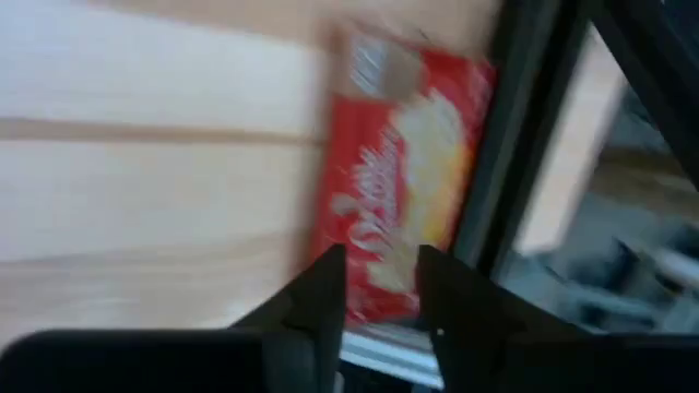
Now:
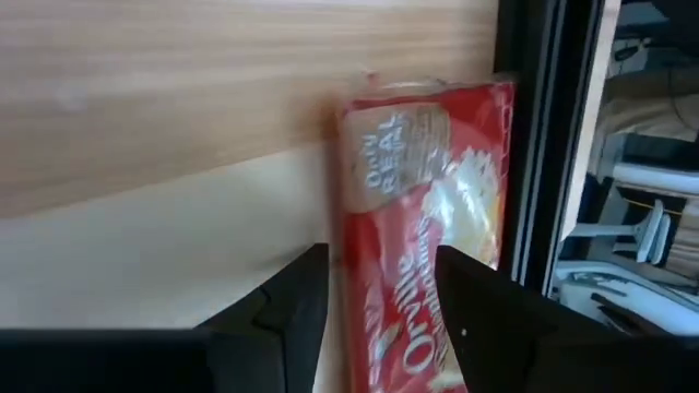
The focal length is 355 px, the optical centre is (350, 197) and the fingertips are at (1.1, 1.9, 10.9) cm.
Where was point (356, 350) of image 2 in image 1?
[323, 194]
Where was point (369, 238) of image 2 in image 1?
[344, 115]
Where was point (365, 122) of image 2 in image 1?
[360, 39]
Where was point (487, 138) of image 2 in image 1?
[459, 94]
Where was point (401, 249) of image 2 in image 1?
[366, 138]
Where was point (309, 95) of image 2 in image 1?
[330, 18]
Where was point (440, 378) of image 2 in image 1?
[380, 266]
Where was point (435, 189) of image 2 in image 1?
[400, 109]
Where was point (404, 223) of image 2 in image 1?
[372, 120]
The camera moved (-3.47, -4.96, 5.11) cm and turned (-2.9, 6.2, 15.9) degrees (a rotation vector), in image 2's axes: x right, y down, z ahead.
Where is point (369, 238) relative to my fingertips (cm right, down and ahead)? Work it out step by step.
Same point in image 1: (344, 115)
Lens distortion: small
Corrected for the turn = (344, 115) rotated by (2.9, -6.2, -15.9) degrees = (280, 105)
Parallax in y = 105 - 238 = -133 px
Pixels from centre = 105 - 197 = -92 px
Depth = (focal length * move down - pixels from centre * move ahead) / parallax = (355 * (-4.96) - (-92) * 5.11) / (-133) = (-1760.8 - (-470.12)) / (-133) = -1290.68 / (-133) = 9.7 cm
Right of the camera = (x - centre x) * depth / focal length = (369 - 350) * 9.7 / 355 = 0.5 cm
Down from the camera = (y - centre y) * depth / focal length = (238 - 197) * 9.7 / 355 = 1.1 cm
Offset = (right, down, depth) - fingertips = (0.5, 1.1, 9.7) - (1.1, 1.9, 10.9) = (-0.6, -0.8, -1.2) cm
Between the fingers? maybe
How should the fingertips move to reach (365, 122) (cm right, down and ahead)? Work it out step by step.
Same point in image 1: (360, 39)
Lens distortion: small
Corrected for the turn = (360, 39) rotated by (2.9, -6.2, -15.9) degrees = (274, 24)
Parallax in y = 24 - 122 = -98 px
Pixels from centre = 24 - 197 = -173 px
Depth = (focal length * move down - pixels from centre * move ahead) / parallax = (355 * (-4.96) - (-173) * 5.11) / (-98) = (-1760.8 - (-884.03)) / (-98) = -876.77 / (-98) = 8.9 cm
Right of the camera = (x - centre x) * depth / focal length = (365 - 350) * 8.9 / 355 = 0.4 cm
Down from the camera = (y - centre y) * depth / focal length = (122 - 197) * 8.9 / 355 = -1.9 cm
Offset = (right, down, depth) - fingertips = (0.4, -1.9, 8.9) - (1.1, 1.9, 10.9) = (-0.7, -3.8, -2.0) cm
Between the fingers? no
